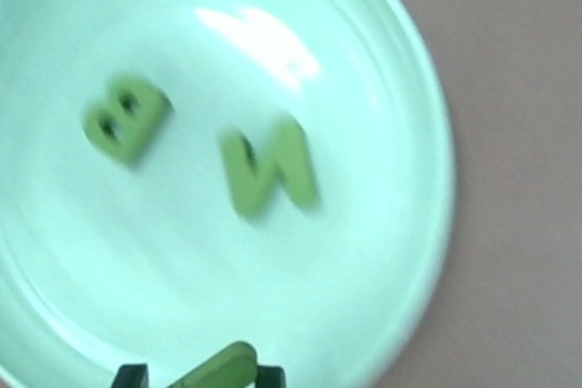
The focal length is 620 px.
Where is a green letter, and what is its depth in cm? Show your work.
Location: (252, 174)
Edge pixels: (228, 178), (309, 160)
Size in pixels = √((309 − 228)² + (178 − 160)²) = 83 px
Actual size ≈ 3.0 cm
Distance = focal length × actual size / size in pixels = 620 × 3.0 / 83 = 22.4 cm
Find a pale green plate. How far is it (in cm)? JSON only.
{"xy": [78, 262], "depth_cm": 24.7}
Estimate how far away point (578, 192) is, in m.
0.205
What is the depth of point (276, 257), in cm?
22.6
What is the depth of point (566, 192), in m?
0.206
